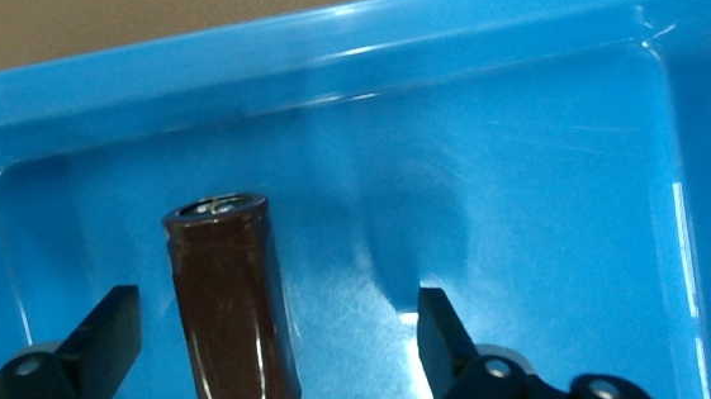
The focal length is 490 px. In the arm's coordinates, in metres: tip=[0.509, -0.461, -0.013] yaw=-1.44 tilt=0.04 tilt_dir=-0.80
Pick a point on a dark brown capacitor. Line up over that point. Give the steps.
Dark brown capacitor: at (219, 236)
Spot straight below the gripper: (278, 316)
Offset right in the image ~ -0.013 m
Offset up in the image ~ 0.037 m
Image right, in the arm's axes = (cos(yaw), sin(yaw)) = (cos(-1.44), sin(-1.44)) = (0.130, -0.991)
Image up, in the arm's axes = (-sin(yaw), cos(yaw)) = (0.991, 0.130)
Move = offset right * image right + offset up * image up = -0.013 * (0.130, -0.991) + 0.037 * (0.991, 0.130) = (0.035, 0.018) m
Goal = tip + move = (0.509, -0.461) + (0.035, 0.018) = (0.544, -0.443) m
Distance to move = sqrt(0.035**2 + 0.018**2) = 0.039 m
Already lined up (within 0.02 m)? 0.039 >= 0.02, so no
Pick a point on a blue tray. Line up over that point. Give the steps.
Blue tray: at (492, 138)
Spot straight below the gripper: (278, 316)
Offset right in the image ~ 0.069 m
Offset up in the image ~ 0.058 m
Image right, in the arm's axes = (cos(yaw), sin(yaw)) = (cos(-1.44), sin(-1.44)) = (0.130, -0.991)
Image up, in the arm's axes = (-sin(yaw), cos(yaw)) = (0.991, 0.130)
Move = offset right * image right + offset up * image up = 0.069 * (0.130, -0.991) + 0.058 * (0.991, 0.130) = (0.066, -0.061) m
Goal = tip + move = (0.509, -0.461) + (0.066, -0.061) = (0.575, -0.522) m
Distance to move = sqrt(0.066**2 + (-0.061)**2) = 0.090 m
Already lined up (within 0.02 m)? 0.090 >= 0.02, so no
